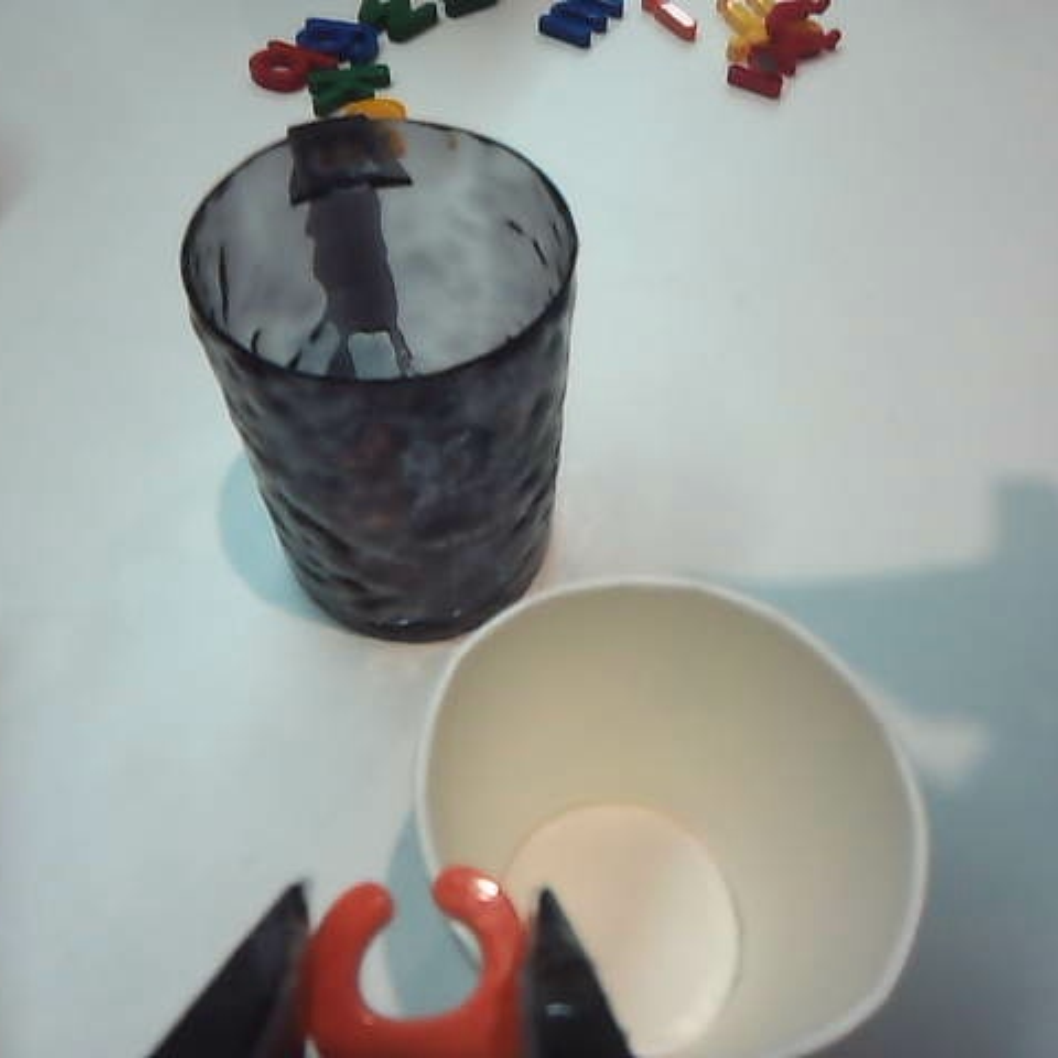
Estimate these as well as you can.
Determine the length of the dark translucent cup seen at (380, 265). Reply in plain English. around 118 millimetres
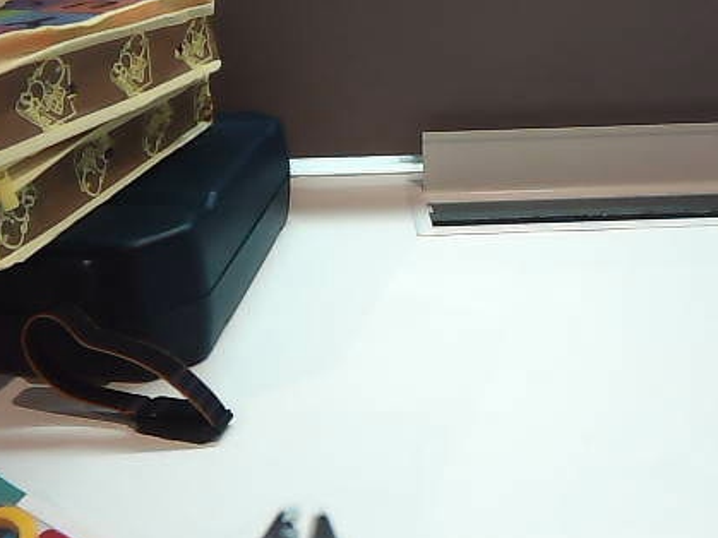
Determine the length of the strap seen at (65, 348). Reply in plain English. around 120 millimetres
